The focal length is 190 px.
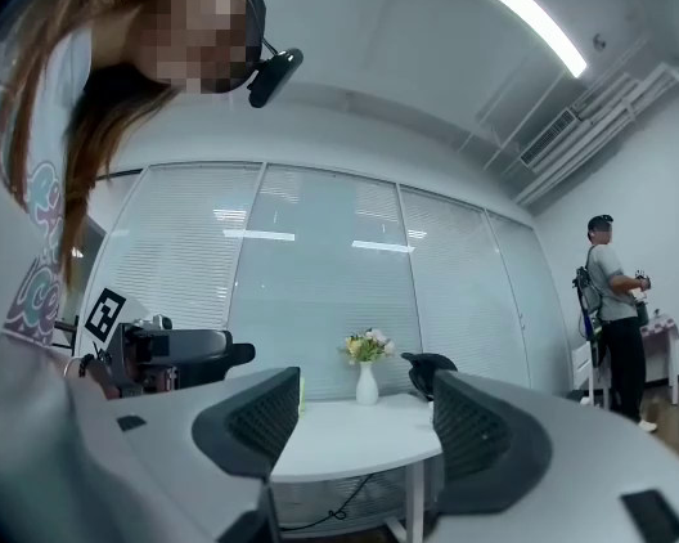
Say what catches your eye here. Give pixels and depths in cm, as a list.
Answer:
- white table (342, 441): 42.8 cm

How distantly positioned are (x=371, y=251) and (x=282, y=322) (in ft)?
2.269

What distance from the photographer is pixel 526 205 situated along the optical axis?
6.508 ft

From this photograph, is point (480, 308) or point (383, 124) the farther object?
point (383, 124)

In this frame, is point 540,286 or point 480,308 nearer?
point 480,308

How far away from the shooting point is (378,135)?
1868 mm

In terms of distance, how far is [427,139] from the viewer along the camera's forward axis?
2086 mm

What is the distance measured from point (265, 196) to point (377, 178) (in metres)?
0.910

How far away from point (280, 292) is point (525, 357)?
1.956 m

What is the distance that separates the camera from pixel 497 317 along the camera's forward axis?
4.017ft

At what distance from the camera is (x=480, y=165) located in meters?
2.162

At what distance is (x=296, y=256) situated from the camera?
3.749ft

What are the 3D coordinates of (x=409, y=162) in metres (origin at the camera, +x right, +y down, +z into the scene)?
(0.690, -1.114, 1.752)

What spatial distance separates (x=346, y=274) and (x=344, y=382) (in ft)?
1.966

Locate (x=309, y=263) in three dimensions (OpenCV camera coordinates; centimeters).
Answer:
(-17.8, -4.9, 114.0)

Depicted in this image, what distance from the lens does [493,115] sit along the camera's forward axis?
154.3 centimetres

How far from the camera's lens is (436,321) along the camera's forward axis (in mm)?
1125

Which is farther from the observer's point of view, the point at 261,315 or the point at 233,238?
the point at 233,238
